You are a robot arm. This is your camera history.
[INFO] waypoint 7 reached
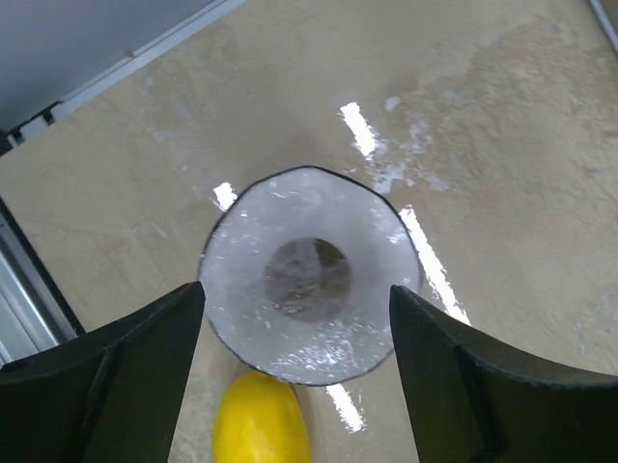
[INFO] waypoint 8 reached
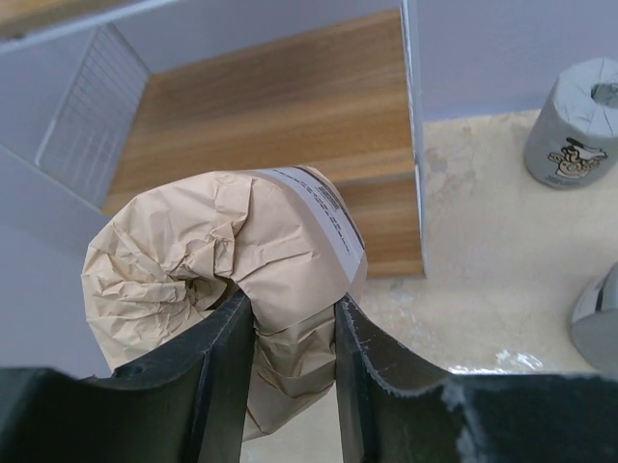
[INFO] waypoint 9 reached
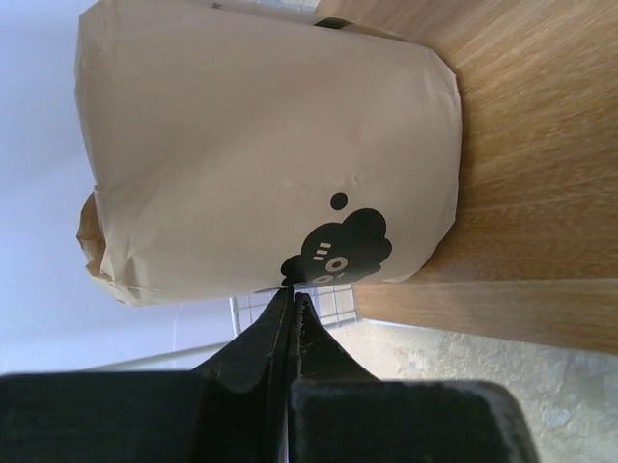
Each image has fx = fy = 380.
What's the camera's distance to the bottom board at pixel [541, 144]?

4.2 inches

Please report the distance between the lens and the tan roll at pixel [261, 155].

4.1 inches

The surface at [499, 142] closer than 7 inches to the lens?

Yes

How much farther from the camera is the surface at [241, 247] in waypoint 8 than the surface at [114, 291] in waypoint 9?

1.0 inches

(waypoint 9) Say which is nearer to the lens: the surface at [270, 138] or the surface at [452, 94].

The surface at [270, 138]

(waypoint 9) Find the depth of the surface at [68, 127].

10.9 inches

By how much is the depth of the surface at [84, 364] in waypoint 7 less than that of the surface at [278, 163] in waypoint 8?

9.3 inches

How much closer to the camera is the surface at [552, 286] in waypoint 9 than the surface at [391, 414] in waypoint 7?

6.8 inches

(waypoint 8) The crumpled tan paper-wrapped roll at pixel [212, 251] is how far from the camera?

5.2 inches

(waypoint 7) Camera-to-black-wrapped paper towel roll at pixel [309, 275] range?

6.6 inches

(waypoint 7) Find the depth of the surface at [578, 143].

9.9 inches

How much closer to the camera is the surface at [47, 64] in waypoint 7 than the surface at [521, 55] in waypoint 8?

8.8 inches

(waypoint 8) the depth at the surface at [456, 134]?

22.3 inches

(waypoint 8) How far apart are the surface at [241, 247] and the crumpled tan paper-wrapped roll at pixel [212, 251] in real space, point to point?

0.4 inches

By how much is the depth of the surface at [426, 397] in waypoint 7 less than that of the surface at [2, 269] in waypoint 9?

6.1 inches

